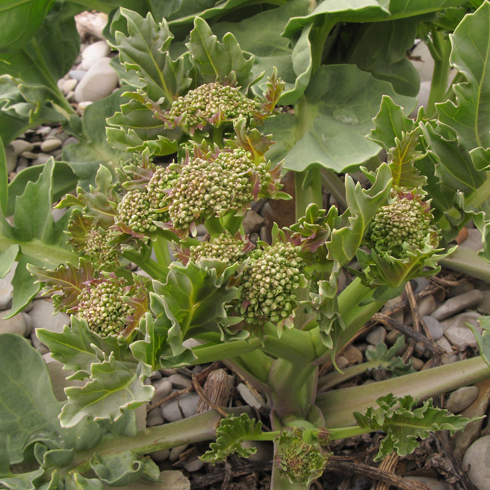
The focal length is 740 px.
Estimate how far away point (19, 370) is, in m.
0.727
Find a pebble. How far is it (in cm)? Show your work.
Pixel: (457, 304)
Opposite edges: (431, 316), (482, 292)
Size in pixels = √((482 − 431)² + (316 − 292)²) = 56 px
Real size ≈ 6.4 cm
Distance from the camera = focal length × real size ÷ size in pixels = 740 × 6.4 ÷ 56 = 84.6 cm
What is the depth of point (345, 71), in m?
0.806
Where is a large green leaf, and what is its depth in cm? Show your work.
Pixel: (339, 118)
Opposite edges: (300, 170), (369, 73)
Size in pixels = √((369 − 300)² + (170 − 73)²) = 119 px
Real size ≈ 12.8 cm
Distance from the camera = focal length × real size ÷ size in pixels = 740 × 12.8 ÷ 119 = 79.6 cm
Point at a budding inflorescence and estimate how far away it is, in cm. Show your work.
Pixel: (211, 106)
Opposite edges: (168, 114), (257, 102)
Size in pixels = √((257 − 168)² + (114 − 102)²) = 90 px
Real size ≈ 7.8 cm
Distance from the camera = focal length × real size ÷ size in pixels = 740 × 7.8 ÷ 90 = 64.1 cm
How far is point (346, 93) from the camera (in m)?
0.806
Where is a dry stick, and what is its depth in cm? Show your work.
Pixel: (408, 332)
Opposite edges: (374, 314), (445, 353)
Size in pixels = √((445 − 374)² + (353 − 314)²) = 81 px
Real size ≈ 8.9 cm
Distance from the camera = focal length × real size ÷ size in pixels = 740 × 8.9 ÷ 81 = 81.3 cm
